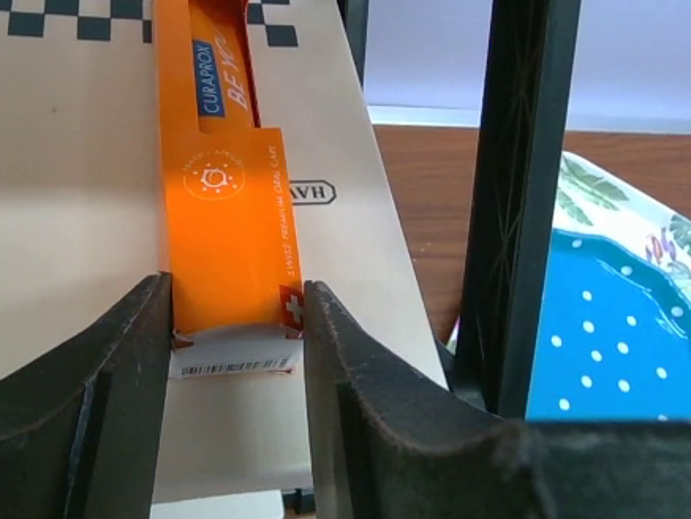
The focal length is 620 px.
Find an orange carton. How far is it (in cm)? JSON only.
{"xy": [231, 230], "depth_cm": 15.2}
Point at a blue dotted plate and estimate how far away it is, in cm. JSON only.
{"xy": [625, 352], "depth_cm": 45.0}
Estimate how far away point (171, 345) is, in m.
0.143
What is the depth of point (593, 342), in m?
0.450
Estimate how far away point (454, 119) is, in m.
0.573
